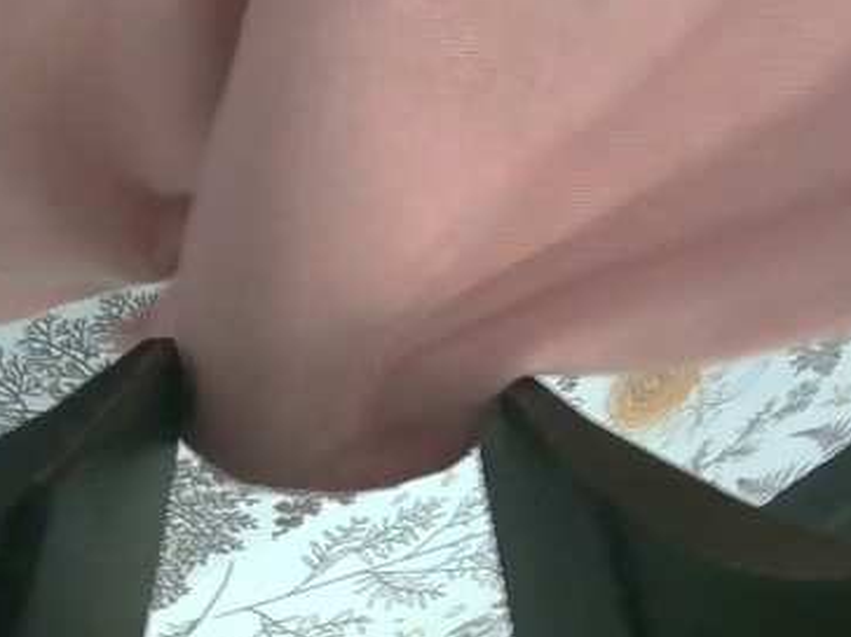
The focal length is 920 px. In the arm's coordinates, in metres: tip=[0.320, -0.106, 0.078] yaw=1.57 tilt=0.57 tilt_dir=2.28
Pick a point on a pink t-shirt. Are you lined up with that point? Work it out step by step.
Pink t-shirt: pixel (327, 387)
Going straight down, the gripper lands at: (320, 362)
Offset right in the image: about -0.007 m
Offset up in the image: about 0.009 m (measured in the arm's xy plane; from this camera angle, the point appears below the landing spot)
Image right, in the arm's axes = (cos(yaw), sin(yaw)) = (cos(1.57), sin(1.57)) = (0.001, 1.000)
Image up, in the arm's axes = (-sin(yaw), cos(yaw)) = (-1.000, 0.001)
Move = offset right * image right + offset up * image up = -0.007 * (0.001, 1.000) + 0.009 * (-1.000, 0.001) = (-0.009, -0.007) m
Goal = tip + move = (0.320, -0.106) + (-0.009, -0.007) = (0.311, -0.113) m
Length of the move = sqrt((-0.009)^2 + (-0.007)^2) = 0.011 m
Lined up (within 0.02 m)? 0.011 < 0.02, so yes
